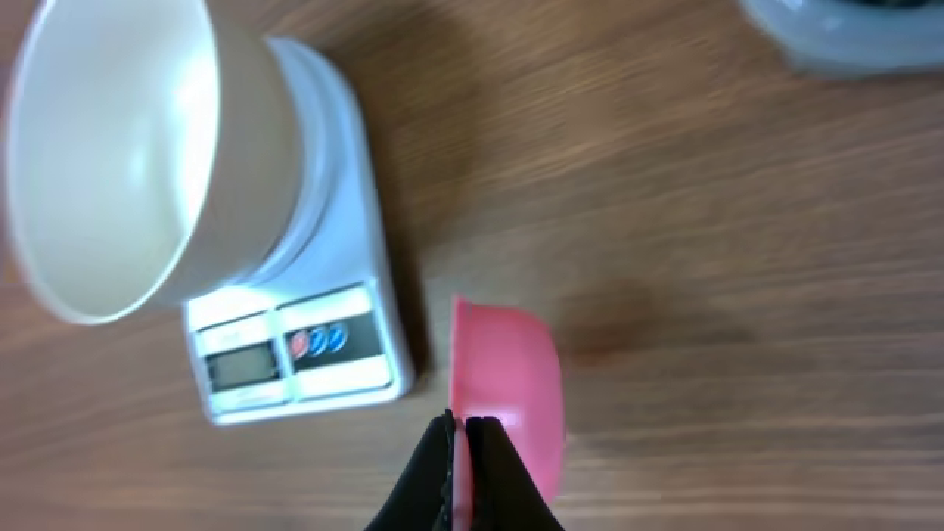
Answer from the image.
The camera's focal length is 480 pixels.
1. How deep is the pink scoop relative to the fingertips, in the gripper's pointing direction?
[A] 13.1 cm
[B] 7.5 cm
[C] 4.3 cm
C
2. lateral delta fingertips to the pink scoop
I need it in centimetres.
Right: 1.1 cm.
3. Under 9 cm from my fingertips to the scale at (297, 341)?
[A] No
[B] Yes
A
4. Does the end effector have to travel left to line up with the display at (241, 368)?
[A] Yes
[B] No
A
5. How far to go forward till I'm level with the display at (241, 368)?
[A] 16.1 cm
[B] 62.5 cm
[C] 31.7 cm
[D] 8.2 cm
A
